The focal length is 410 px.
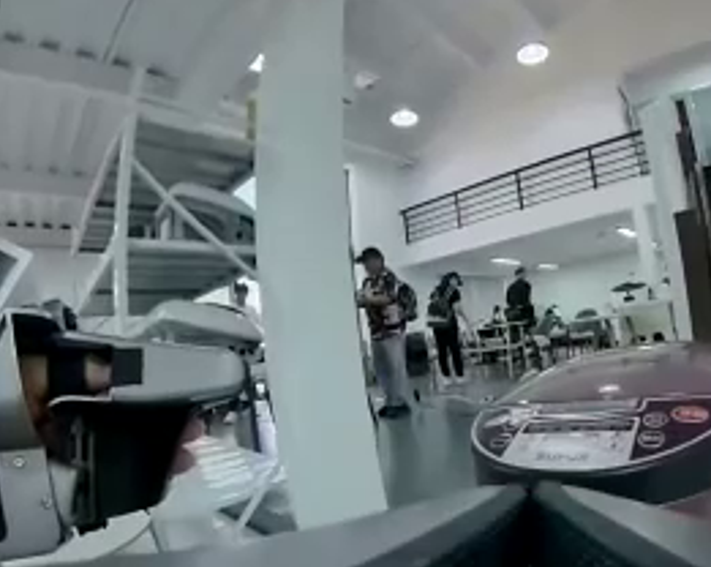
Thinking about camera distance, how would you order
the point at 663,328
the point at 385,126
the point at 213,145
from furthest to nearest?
the point at 385,126, the point at 663,328, the point at 213,145

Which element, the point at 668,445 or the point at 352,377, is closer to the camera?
the point at 668,445

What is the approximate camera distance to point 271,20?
1.639 m

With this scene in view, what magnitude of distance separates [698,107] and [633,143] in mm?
2034

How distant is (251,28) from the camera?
2060mm

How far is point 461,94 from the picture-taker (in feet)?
26.525

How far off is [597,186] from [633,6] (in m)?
3.379

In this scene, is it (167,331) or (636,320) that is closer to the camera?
(167,331)

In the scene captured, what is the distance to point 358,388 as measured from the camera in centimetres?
145.3

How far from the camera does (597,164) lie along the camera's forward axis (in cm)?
584.5

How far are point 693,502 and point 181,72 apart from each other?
324.9cm

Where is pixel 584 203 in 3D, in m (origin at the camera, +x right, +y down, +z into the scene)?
(3.638, -1.381, 5.968)

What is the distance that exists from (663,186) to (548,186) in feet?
16.055

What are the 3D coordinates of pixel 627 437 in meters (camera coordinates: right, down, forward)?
(0.159, 0.099, 0.205)

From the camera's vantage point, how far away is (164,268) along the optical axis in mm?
1716

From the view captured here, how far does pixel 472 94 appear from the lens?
25.795ft

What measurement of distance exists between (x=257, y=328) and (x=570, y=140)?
668.5 cm

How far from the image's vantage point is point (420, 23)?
21.262ft

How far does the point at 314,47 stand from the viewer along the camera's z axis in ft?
5.188

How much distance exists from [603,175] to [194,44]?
5.967m

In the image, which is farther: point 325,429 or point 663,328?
point 663,328

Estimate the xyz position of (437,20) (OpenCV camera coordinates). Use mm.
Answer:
(1066, -4503, 6418)

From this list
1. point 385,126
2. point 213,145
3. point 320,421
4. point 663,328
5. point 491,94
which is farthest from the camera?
point 385,126
